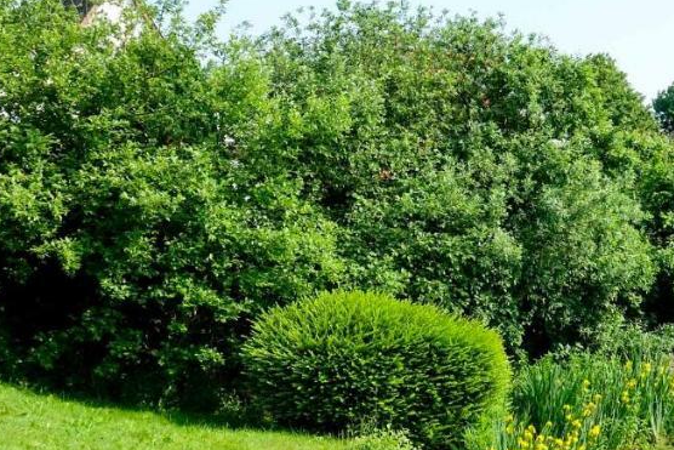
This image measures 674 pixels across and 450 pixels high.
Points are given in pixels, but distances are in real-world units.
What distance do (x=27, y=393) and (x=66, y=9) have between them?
5.58 metres

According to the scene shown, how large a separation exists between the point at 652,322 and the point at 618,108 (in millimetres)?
9386

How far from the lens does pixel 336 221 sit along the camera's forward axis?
1405 cm

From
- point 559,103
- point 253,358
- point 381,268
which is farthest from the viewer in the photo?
point 559,103

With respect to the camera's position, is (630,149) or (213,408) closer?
(213,408)

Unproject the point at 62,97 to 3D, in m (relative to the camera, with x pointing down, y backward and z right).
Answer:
(-1.56, -12.92, -3.38)

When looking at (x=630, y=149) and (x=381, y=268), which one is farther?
(x=630, y=149)

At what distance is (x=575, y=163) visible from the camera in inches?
558

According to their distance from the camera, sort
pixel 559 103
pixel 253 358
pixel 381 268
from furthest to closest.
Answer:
1. pixel 559 103
2. pixel 381 268
3. pixel 253 358

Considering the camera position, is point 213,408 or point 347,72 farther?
point 347,72

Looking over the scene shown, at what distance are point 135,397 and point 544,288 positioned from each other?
5735 millimetres

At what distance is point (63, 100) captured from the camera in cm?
1294

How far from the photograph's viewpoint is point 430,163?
14.2m

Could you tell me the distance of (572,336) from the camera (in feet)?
48.4

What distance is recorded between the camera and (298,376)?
10.7 metres

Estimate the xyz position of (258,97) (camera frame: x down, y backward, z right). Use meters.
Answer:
(-1.57, -12.84, -0.96)

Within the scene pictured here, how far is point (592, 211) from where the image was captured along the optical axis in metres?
14.0

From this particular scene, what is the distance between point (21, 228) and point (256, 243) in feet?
9.21

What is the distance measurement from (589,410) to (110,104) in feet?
22.8

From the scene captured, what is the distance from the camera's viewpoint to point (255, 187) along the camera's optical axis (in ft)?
41.7

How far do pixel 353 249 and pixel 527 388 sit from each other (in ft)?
9.61

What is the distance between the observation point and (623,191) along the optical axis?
1613 centimetres

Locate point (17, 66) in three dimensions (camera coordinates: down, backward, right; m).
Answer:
(-1.97, -13.07, -3.97)
